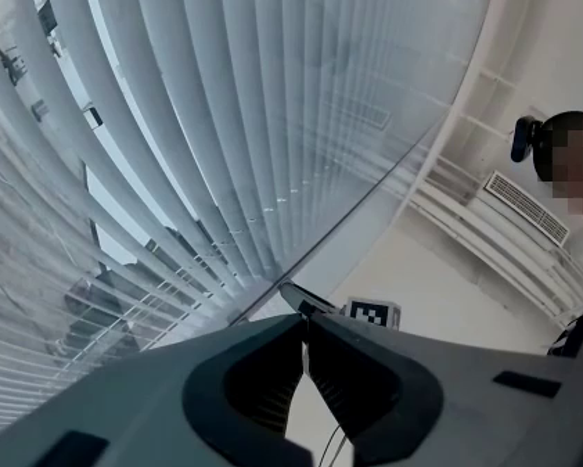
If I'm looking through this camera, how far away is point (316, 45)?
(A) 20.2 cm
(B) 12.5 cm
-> (B) 12.5 cm
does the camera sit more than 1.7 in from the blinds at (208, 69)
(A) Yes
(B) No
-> (A) Yes
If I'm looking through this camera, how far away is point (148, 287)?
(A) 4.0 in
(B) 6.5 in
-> (B) 6.5 in
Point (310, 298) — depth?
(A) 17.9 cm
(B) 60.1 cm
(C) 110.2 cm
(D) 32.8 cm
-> (D) 32.8 cm
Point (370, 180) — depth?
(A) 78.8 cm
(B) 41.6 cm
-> (B) 41.6 cm
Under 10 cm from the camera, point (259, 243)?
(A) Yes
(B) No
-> (B) No
